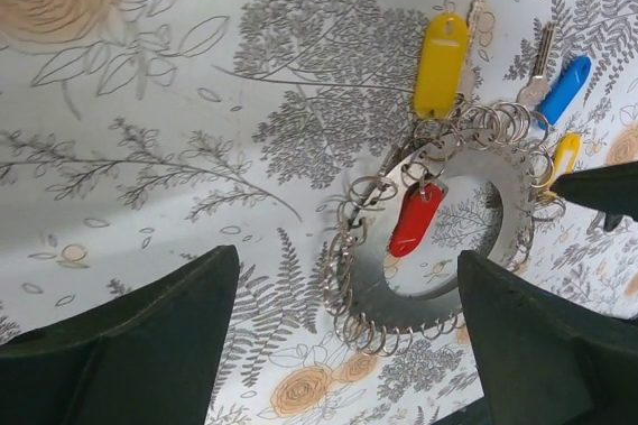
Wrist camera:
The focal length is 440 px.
**Question:** A curtain is raised over the photo from its bottom edge. Which of the blue key at 562,89 or the red key at 416,219 gets covered first?
**Answer:** the red key

**Question:** Cropping in from just one edge, from which edge, bottom or top, would the red key at 416,219 survive longer than the yellow key at 440,48?
**Answer:** top

**Question:** Which direction, left or right, should a viewer glance to move from the blue key at 562,89 over to the yellow key at 440,48 in this picture?
**Answer:** left

**Question:** In a left-right flipped copy of this image, is the gripper to the right or left of the yellow key at 440,48?
**Answer:** right

